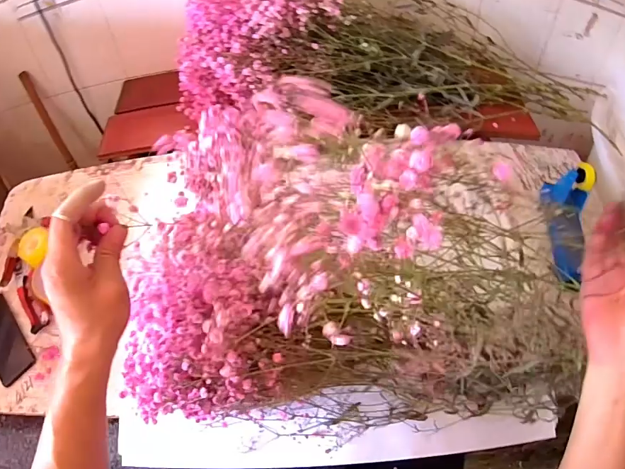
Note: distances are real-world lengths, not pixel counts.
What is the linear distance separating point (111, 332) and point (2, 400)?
0.437 meters

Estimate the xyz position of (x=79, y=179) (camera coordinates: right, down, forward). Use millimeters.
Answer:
(-443, -122, 756)

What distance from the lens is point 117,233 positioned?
1.082 feet

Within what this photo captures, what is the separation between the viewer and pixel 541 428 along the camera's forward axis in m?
0.498

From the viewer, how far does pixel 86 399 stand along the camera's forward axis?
295mm

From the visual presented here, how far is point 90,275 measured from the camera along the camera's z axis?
30.0 cm

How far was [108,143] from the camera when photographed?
80.2cm

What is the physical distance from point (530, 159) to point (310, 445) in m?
0.693

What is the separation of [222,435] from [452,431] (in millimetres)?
289

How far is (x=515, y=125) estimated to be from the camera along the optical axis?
860 mm

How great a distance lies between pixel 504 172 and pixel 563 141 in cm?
71.5

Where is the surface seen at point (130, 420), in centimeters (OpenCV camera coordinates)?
(-24.4, 24.3, 50.7)

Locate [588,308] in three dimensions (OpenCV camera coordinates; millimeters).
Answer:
(242, 52, 321)

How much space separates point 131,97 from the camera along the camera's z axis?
0.853 m

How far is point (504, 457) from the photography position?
39.94 inches

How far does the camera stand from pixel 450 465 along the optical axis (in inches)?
23.70
